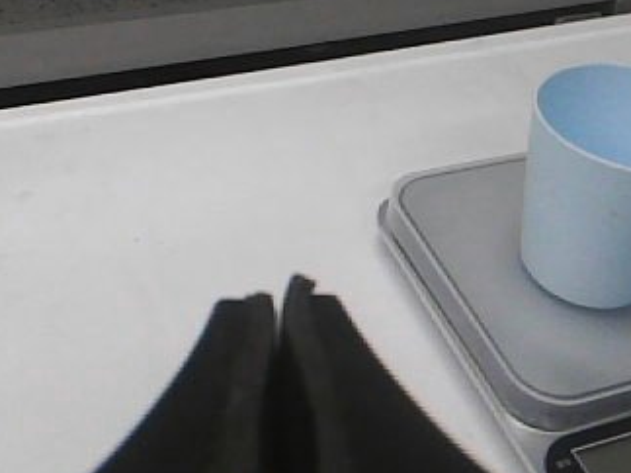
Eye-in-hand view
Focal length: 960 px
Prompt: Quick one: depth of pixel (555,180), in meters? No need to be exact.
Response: 0.38 meters.

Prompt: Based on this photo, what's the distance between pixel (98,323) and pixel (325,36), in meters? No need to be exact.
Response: 0.27 meters.

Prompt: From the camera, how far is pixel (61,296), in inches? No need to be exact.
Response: 18 inches.

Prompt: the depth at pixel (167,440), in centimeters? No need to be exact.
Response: 8 centimeters.

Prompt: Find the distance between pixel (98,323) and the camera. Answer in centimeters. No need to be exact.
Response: 44 centimeters.

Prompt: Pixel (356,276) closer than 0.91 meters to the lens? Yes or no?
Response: Yes.

